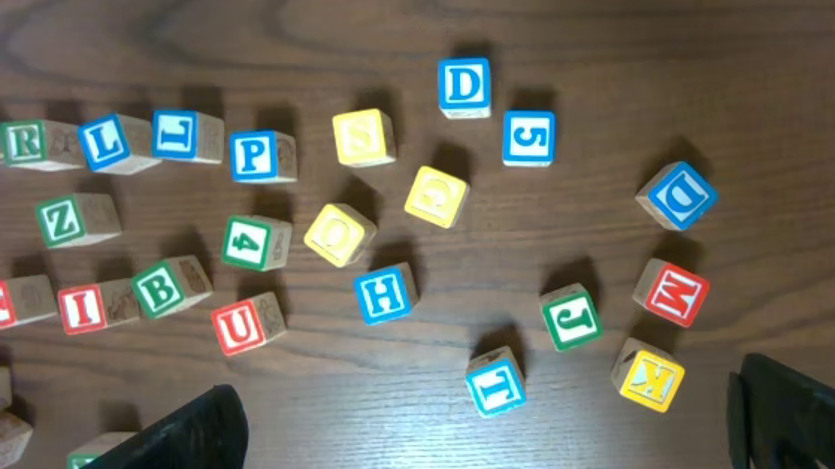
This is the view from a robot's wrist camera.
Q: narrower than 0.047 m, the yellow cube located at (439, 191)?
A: yes
